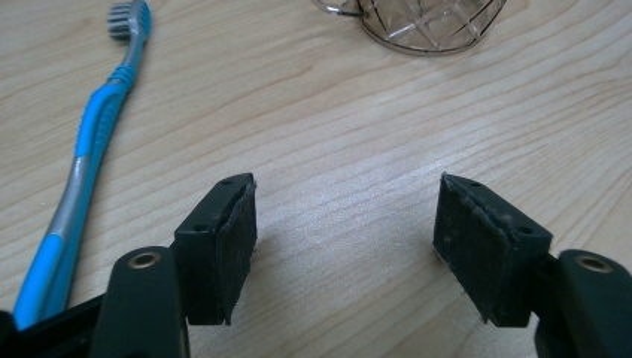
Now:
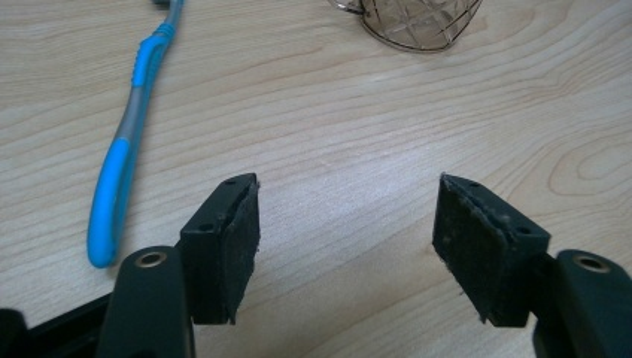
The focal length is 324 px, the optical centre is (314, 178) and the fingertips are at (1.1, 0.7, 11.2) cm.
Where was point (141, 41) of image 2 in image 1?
[92, 93]
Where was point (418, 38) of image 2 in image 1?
[432, 38]
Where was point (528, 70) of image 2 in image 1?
[591, 59]
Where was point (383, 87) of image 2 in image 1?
[391, 111]
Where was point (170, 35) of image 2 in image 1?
[128, 79]
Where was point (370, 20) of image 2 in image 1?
[370, 22]
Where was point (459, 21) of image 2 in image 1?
[490, 7]
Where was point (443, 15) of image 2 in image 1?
[467, 4]
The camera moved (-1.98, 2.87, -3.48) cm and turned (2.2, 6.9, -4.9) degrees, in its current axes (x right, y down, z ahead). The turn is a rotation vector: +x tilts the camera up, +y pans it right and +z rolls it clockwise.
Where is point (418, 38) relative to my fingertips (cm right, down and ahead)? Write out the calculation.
In image 1: (432, 38)
Lens distortion: small
Without the rotation = (432, 38) rotated by (-2.2, -6.9, 4.9) degrees = (398, 66)
Parallax in y = 66 - 38 = 28 px
Pixels from centre = 66 - 178 = -112 px
Depth = (focal length × move down - pixels from centre × move ahead) / parallax = (324 × 2.87 - (-112) × (-3.48)) / 28 = (929.88 - 389.76) / 28 = 540.12 / 28 = 19.3 cm
Right of the camera = (x - centre x) × depth / focal length = (418 - 314) × 19.3 / 324 = 6.2 cm
Down from the camera = (y - centre y) × depth / focal length = (38 - 178) × 19.3 / 324 = -8.3 cm
Offset = (right, down, depth) - fingertips = (6.2, -8.3, 19.3) - (1.1, 0.7, 11.2) = (5.1, -9.0, 8.1) cm
Would closing now pinch that exact spot? no
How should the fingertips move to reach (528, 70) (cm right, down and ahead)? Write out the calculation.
In image 1: (591, 59)
Lens distortion: small
Without the rotation = (591, 59) rotated by (-2.2, -6.9, 4.9) degrees = (534, 103)
Parallax in y = 103 - 70 = 33 px
Pixels from centre = 103 - 178 = -75 px
Depth = (focal length × move down - pixels from centre × move ahead) / parallax = (324 × 2.87 - (-75) × (-3.48)) / 33 = (929.88 - 261) / 33 = 668.88 / 33 = 20.3 cm
Right of the camera ≈ 13.6 cm
Down from the camera ≈ -6.8 cm
Offset = (right, down, depth) - fingertips = (13.6, -6.8, 20.3) - (1.1, 0.7, 11.2) = (12.5, -7.5, 9.1) cm
Would closing now pinch that exact spot? no
